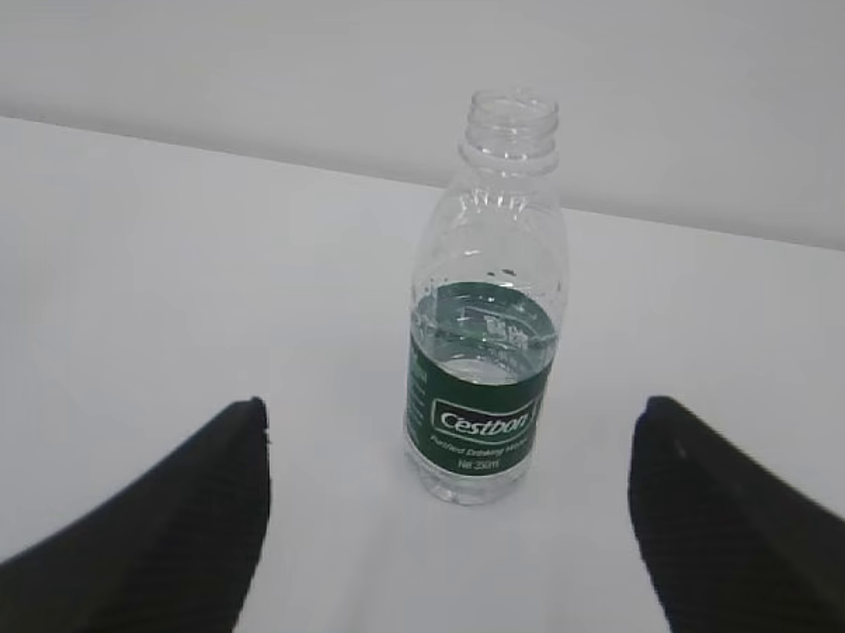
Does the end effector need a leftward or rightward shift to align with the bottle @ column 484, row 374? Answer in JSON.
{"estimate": "right"}
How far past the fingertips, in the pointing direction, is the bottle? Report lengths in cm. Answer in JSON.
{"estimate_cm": 11.0}
